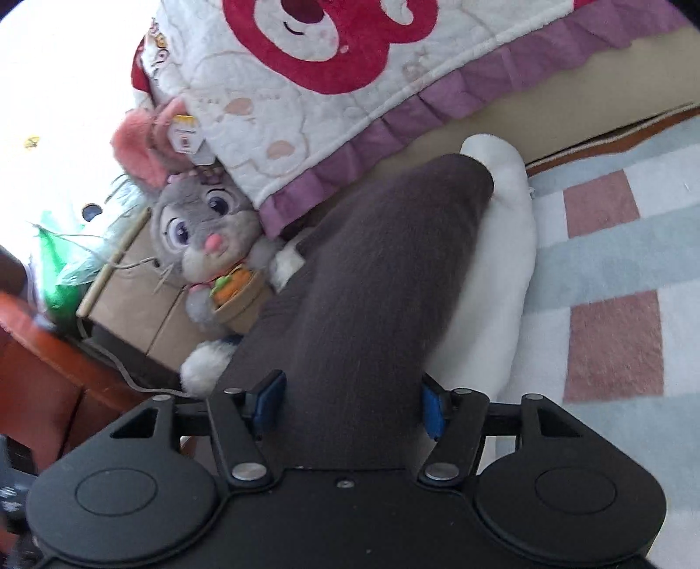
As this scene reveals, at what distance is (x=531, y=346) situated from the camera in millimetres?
186

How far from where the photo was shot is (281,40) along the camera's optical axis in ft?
0.85

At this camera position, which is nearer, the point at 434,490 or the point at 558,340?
the point at 434,490

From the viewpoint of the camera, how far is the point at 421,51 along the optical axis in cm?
22.7

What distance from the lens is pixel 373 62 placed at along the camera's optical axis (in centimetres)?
25.6

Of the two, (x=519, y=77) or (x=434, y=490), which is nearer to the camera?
(x=434, y=490)

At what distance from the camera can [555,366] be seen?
6.49 inches

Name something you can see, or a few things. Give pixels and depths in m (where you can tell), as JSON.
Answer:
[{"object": "cardboard box", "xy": [136, 298], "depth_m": 0.552}, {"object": "white garment", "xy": [495, 280]}, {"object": "grey plush rabbit", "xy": [210, 245], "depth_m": 0.452}, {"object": "checked blanket", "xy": [613, 285], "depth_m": 0.150}, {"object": "brown garment", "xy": [372, 280]}]

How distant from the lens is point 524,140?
0.27 meters

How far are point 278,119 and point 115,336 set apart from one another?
19.85 inches

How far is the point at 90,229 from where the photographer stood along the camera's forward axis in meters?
0.56

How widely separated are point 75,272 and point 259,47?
52.9 cm

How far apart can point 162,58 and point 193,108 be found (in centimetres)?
11.1

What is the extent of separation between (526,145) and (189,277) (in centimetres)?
48.9

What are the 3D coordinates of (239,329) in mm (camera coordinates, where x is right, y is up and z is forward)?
(-153, -37, 473)

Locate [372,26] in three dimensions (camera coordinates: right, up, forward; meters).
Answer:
(0.028, 0.257, 0.220)

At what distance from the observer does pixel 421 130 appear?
12.24 inches

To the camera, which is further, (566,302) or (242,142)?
(242,142)
